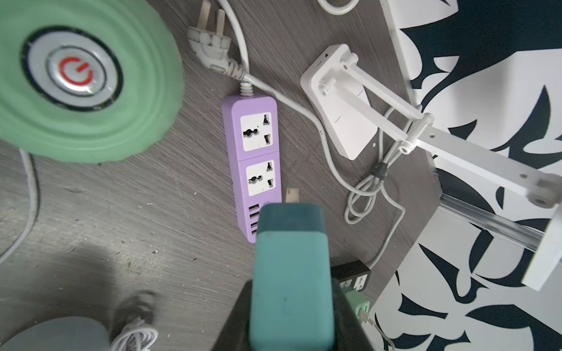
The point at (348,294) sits 41.7 centimetres from the camera.
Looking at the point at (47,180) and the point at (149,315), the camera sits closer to the point at (47,180).
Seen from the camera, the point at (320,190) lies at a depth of 35.4 centimetres.
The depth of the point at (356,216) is 43.8 centimetres.
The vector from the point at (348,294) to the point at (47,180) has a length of 43.7 centimetres.
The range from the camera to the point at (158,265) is 25.6 centimetres.
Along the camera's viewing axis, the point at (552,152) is 34.8 centimetres out.
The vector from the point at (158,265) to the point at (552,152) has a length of 59.6 centimetres.
